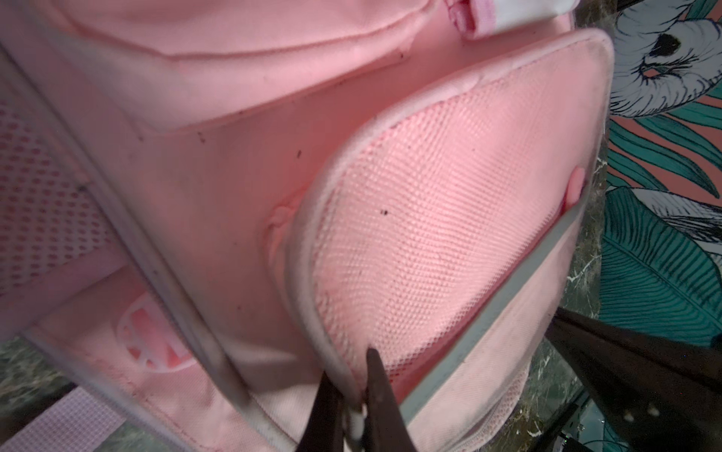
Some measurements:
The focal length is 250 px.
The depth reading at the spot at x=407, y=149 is 2.9 in.
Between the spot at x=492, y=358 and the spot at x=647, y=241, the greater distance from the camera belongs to the spot at x=647, y=241.
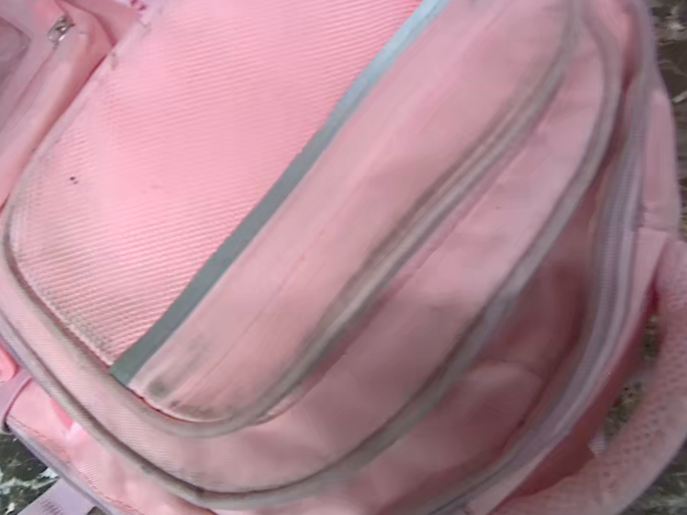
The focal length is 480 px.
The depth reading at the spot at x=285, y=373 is 5.8 in.
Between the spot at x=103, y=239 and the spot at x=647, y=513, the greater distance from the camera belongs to the spot at x=647, y=513.
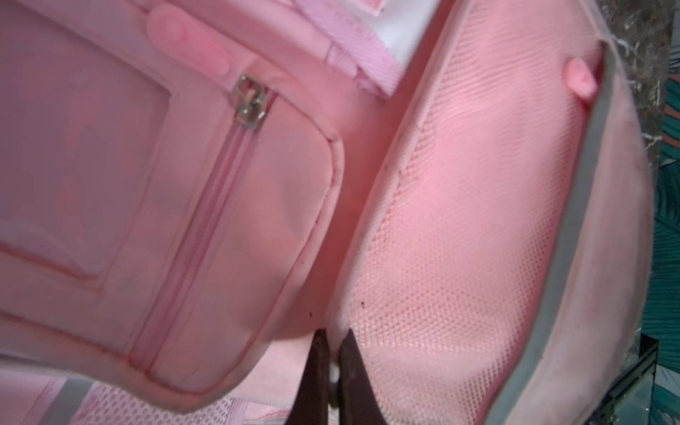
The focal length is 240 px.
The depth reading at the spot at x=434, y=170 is 3.6 in.
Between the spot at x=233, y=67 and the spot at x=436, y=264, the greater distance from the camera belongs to the spot at x=436, y=264.
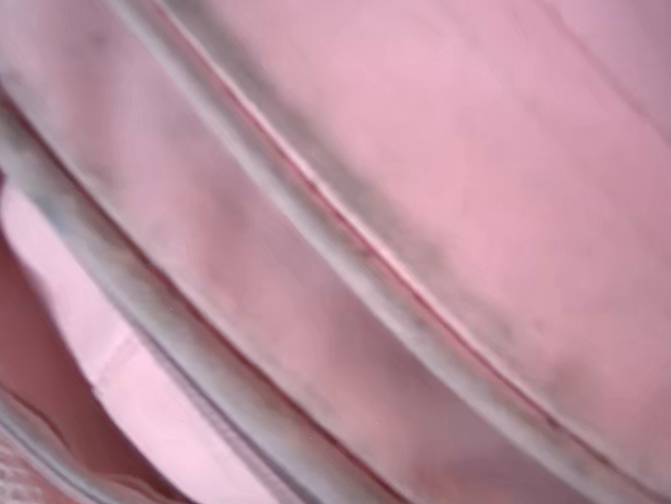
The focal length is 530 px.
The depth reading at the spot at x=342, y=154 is 2.5 in.
